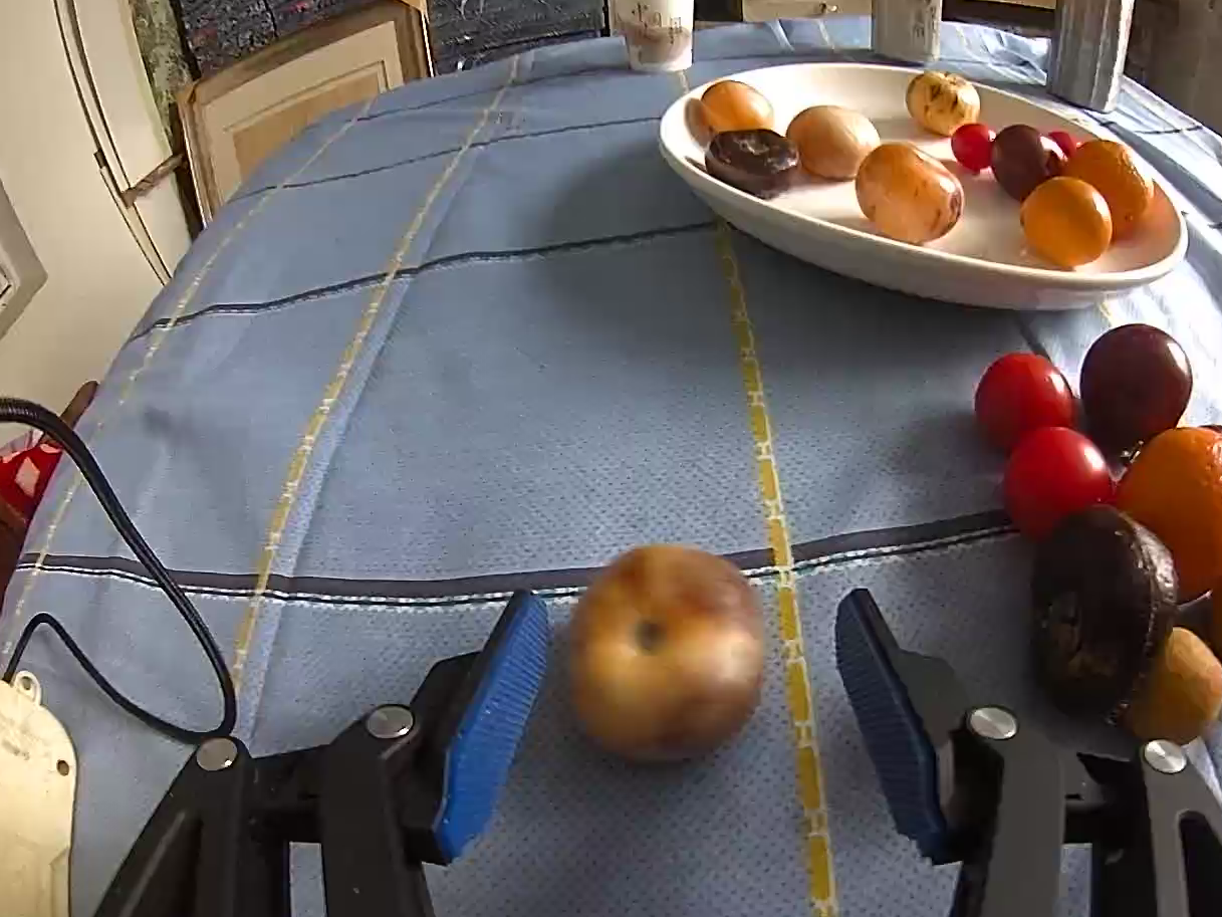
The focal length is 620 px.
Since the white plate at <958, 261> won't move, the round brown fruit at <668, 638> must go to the right in the image to meet it.
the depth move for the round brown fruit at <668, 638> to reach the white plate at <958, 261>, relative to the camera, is farther
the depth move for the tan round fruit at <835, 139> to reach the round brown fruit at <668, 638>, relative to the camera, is closer
